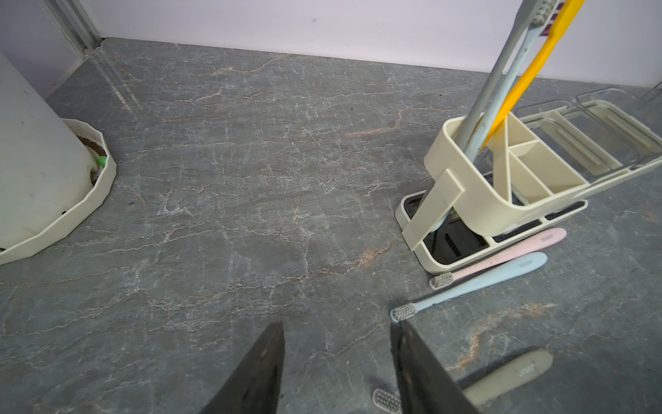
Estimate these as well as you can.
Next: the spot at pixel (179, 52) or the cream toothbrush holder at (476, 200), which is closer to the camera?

The cream toothbrush holder at (476, 200), it seems.

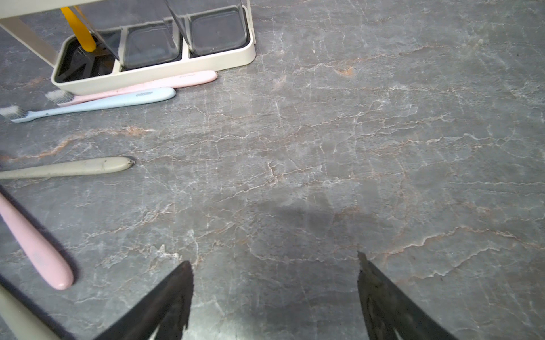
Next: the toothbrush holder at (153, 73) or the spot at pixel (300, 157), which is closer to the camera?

The spot at pixel (300, 157), it seems.

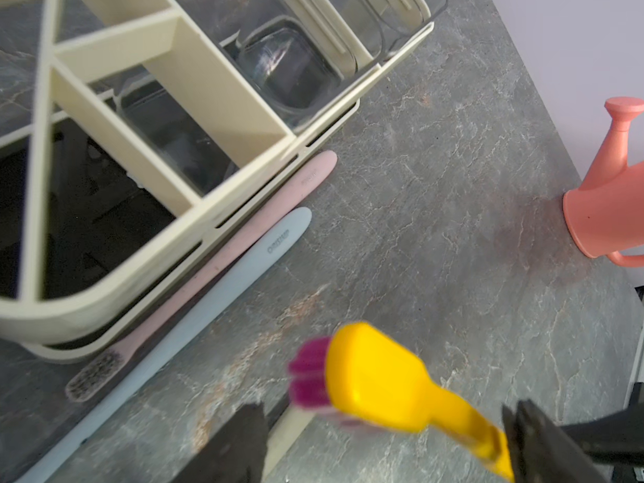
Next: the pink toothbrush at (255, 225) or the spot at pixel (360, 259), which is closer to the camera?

The pink toothbrush at (255, 225), it seems.

